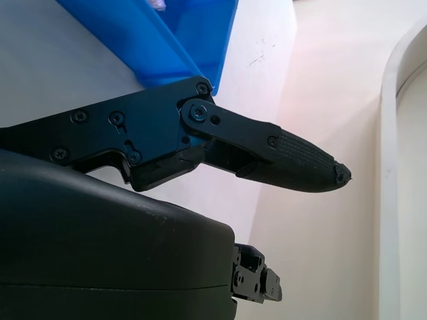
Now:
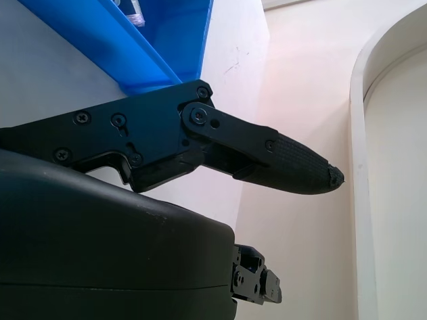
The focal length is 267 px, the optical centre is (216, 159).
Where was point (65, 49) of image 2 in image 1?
[84, 36]
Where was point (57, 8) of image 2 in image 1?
out of view
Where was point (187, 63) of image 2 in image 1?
[209, 54]
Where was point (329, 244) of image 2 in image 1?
[349, 249]
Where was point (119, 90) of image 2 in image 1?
[135, 80]
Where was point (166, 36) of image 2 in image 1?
[188, 25]
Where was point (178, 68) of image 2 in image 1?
[200, 59]
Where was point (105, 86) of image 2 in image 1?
[123, 76]
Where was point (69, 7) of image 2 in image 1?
out of view
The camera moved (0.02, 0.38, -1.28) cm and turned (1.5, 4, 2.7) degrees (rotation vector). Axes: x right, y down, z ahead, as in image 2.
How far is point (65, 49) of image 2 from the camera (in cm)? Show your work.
Match in image 1: (84, 36)
Lens distortion: small
Corrected for the turn = (84, 36) rotated by (-1.5, -4, -2.7) degrees = (56, 47)
Disparity in x = 56 - 65 = -9 px, too small to triangulate
Depth by eye ≈ 22.8 cm
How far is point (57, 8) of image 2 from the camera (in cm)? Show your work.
Match in image 1: out of view, so can't triangulate
Depth by eye ≈ 19.5 cm
